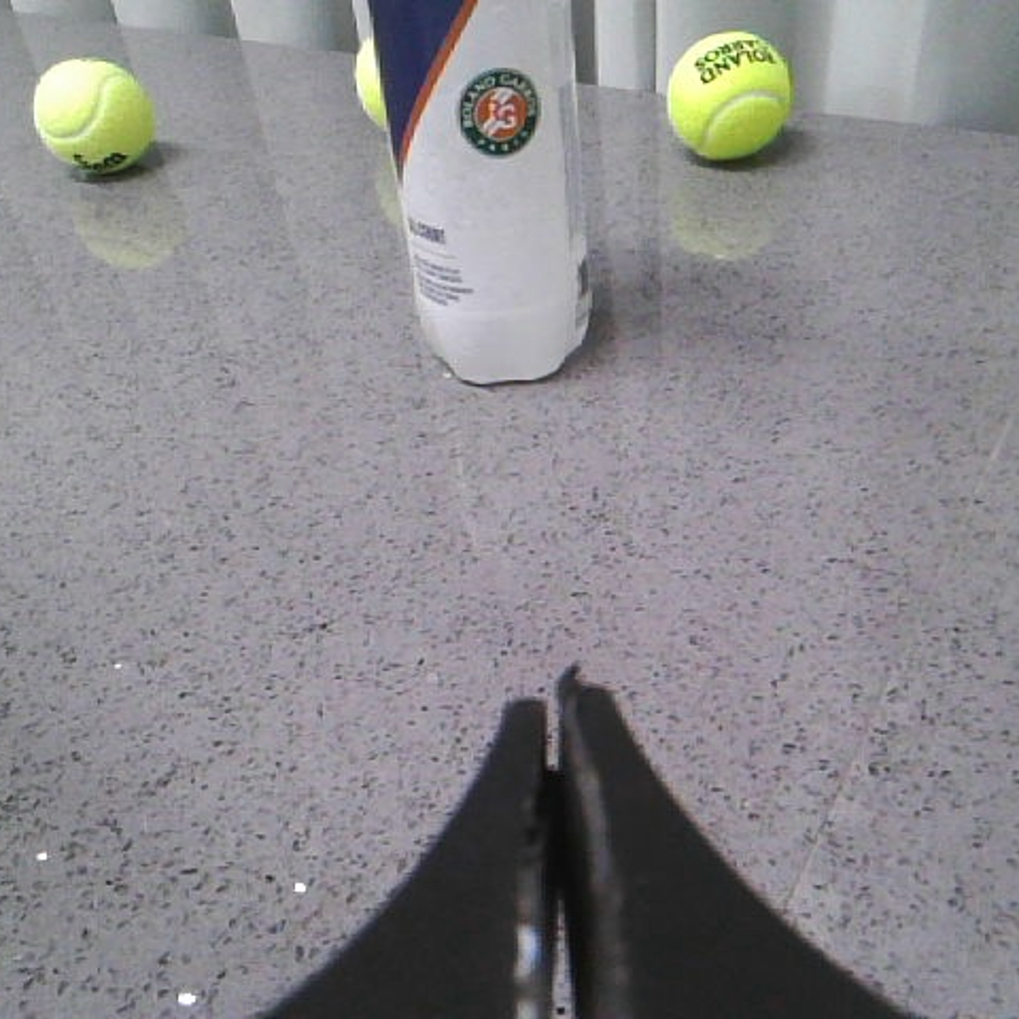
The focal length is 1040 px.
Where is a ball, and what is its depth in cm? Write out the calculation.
Position in the image: (729, 90)
Edges: (667, 96), (792, 96)
Apparent size = 792 - 667 = 125 px
Real size ≈ 6.8 cm
Distance from the camera = focal length × real size / apparent size = 1040 × 6.8 / 125 = 56.6 cm
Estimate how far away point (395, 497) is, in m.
0.39
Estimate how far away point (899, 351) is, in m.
0.43
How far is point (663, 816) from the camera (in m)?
0.09
